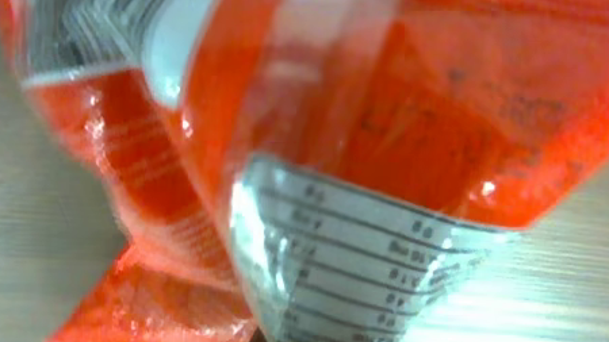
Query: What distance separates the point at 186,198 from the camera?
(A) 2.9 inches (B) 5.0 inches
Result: B
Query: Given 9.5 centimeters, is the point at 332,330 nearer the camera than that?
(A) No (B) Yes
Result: B
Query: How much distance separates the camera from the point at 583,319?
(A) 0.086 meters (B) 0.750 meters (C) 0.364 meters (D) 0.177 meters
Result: D
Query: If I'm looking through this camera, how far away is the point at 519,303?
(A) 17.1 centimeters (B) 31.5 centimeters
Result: A
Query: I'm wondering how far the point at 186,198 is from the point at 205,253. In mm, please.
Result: 18 millimeters
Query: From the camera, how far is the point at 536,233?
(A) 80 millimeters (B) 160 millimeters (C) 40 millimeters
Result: B
